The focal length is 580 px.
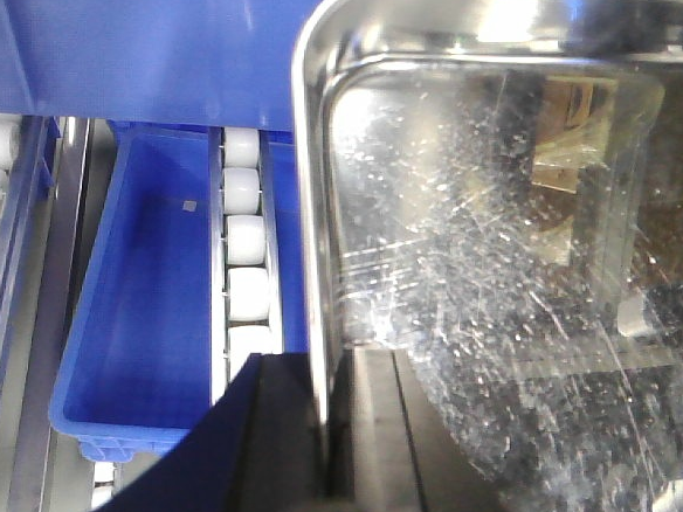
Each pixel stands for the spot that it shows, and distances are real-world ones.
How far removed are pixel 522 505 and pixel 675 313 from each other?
6.9 cm

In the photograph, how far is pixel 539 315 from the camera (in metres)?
0.147

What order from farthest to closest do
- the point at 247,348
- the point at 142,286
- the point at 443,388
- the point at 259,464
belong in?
the point at 142,286
the point at 247,348
the point at 443,388
the point at 259,464

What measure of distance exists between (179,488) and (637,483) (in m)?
0.142

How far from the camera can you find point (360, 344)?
141 millimetres

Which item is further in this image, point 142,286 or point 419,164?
point 142,286

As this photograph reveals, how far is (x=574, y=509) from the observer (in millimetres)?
153

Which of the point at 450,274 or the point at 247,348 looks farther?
the point at 247,348

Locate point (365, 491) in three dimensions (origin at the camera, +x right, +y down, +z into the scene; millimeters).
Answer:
(3, 31, 79)

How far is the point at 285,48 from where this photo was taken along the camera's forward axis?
1.090 feet

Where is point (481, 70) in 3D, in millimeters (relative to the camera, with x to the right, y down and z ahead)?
(41, -55, 170)

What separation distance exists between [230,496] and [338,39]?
0.128m

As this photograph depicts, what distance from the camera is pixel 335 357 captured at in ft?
0.360

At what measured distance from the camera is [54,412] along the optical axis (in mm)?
416

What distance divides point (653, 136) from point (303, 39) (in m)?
0.111

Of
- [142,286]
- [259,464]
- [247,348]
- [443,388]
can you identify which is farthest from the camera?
[142,286]

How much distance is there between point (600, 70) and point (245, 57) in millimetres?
216

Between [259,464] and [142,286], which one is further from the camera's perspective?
[142,286]

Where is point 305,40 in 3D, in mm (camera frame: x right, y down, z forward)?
(-10, -59, 156)

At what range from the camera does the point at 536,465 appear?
0.139 m

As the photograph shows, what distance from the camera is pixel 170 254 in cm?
79.3

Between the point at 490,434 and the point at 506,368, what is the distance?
15 mm

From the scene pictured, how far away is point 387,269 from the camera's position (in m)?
0.140
